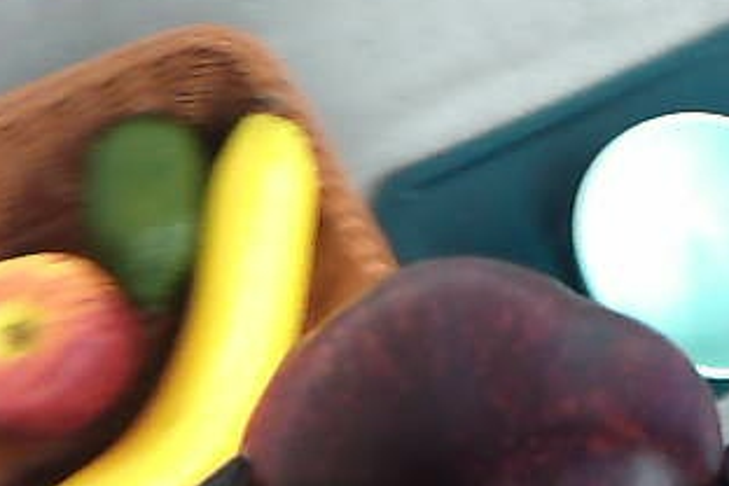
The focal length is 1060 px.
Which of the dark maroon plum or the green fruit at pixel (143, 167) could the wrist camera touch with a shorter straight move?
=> the dark maroon plum
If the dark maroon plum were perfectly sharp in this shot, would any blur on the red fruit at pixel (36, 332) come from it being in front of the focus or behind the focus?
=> behind the focus
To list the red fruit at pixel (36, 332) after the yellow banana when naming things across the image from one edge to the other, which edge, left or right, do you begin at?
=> right
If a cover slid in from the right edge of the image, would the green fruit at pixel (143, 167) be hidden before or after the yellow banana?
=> after
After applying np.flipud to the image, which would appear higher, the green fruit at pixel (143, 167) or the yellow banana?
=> the yellow banana
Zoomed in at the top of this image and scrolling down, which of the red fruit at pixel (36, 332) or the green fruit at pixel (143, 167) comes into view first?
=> the green fruit
